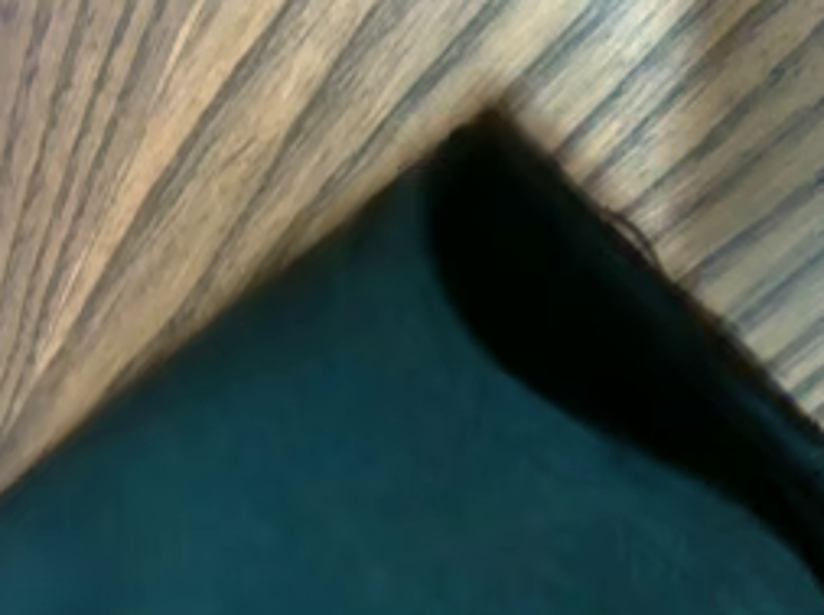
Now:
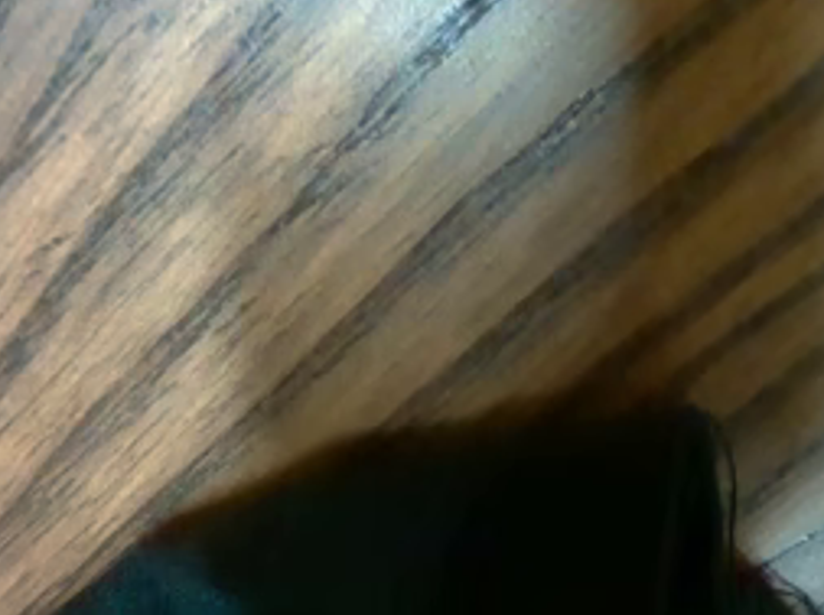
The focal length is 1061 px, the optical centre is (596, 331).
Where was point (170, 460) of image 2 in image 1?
[424, 55]
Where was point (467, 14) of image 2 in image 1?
out of view
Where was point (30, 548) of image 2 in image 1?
[328, 132]
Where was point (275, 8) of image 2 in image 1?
out of view
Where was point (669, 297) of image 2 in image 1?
out of view
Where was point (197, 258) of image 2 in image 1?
out of view
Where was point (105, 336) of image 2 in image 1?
out of view
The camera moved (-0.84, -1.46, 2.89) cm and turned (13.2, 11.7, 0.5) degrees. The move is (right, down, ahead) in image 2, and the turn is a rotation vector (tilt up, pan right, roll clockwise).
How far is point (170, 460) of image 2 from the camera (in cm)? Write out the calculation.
Match in image 1: (424, 55)
Lens distortion: small
Without the rotation = (424, 55) rotated by (-13.2, -11.7, -0.5) degrees = (198, 301)
Shift in y = 301 − 460 = -159 px
Pixels from centre = 301 − 331 = -30 px
Depth = (focal length × move down − pixels from centre × move ahead) ÷ shift = (1061 × (-1.46) − (-30) × 2.89) ÷ (-159) = (-1549.06 − (-86.7)) ÷ (-159) = -1462.36 ÷ (-159) = 9.2 cm
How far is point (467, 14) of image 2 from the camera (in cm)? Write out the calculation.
Match in image 1: out of view, so can't triangulate
Depth by eye ≈ 7.2 cm
